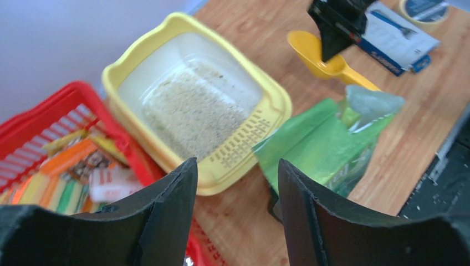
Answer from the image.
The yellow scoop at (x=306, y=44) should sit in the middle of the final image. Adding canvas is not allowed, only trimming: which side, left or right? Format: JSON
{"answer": "left"}
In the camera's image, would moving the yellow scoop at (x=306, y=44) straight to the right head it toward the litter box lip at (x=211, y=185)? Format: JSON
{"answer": "no"}
